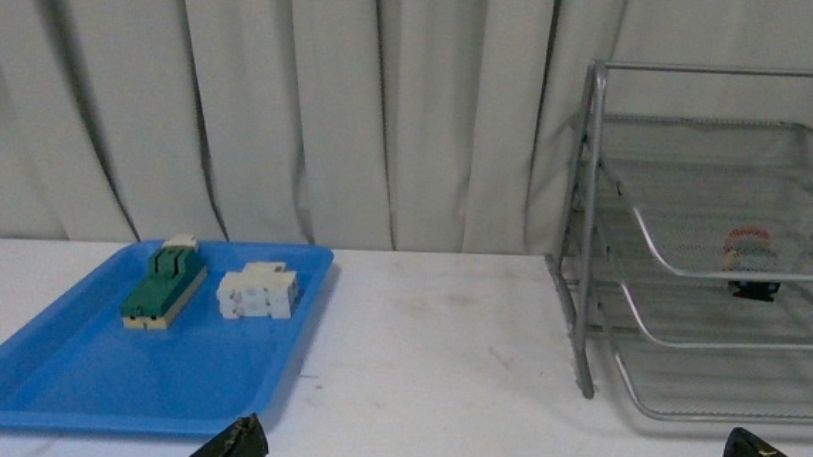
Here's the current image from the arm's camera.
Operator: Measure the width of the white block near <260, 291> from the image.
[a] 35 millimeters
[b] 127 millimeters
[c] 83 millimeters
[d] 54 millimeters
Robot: c
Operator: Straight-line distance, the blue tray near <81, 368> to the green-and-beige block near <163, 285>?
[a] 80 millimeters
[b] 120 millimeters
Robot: b
